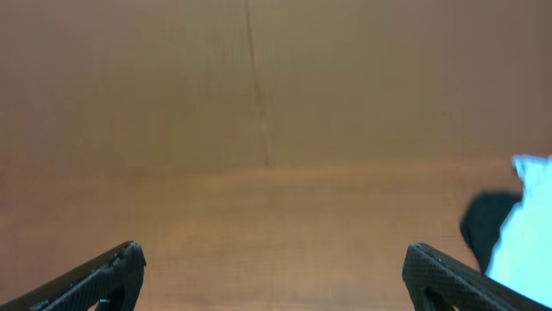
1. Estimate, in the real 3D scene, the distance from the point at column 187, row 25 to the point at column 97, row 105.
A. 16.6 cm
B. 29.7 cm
B
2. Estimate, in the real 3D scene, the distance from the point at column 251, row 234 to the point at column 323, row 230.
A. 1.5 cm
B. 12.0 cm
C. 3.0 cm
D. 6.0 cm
B
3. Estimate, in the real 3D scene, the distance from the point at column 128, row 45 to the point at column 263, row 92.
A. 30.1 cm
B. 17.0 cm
A
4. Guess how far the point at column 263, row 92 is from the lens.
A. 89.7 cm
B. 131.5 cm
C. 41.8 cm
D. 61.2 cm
D
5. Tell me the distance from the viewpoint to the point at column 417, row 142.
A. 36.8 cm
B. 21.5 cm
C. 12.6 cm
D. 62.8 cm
D
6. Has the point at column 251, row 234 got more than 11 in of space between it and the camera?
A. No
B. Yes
B
